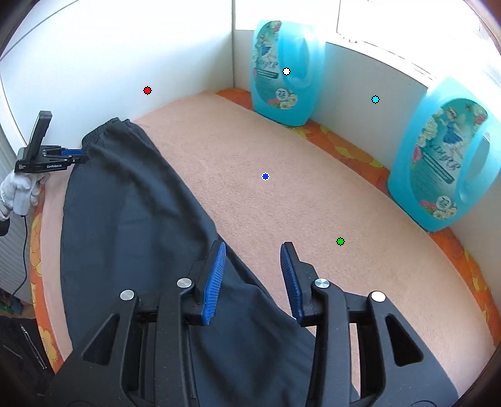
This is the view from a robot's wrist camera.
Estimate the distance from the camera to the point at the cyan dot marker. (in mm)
251 mm

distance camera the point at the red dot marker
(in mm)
401 mm

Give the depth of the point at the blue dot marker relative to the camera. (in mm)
277 mm

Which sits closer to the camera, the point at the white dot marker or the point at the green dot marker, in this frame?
The point at the green dot marker

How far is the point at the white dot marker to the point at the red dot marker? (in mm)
361 mm

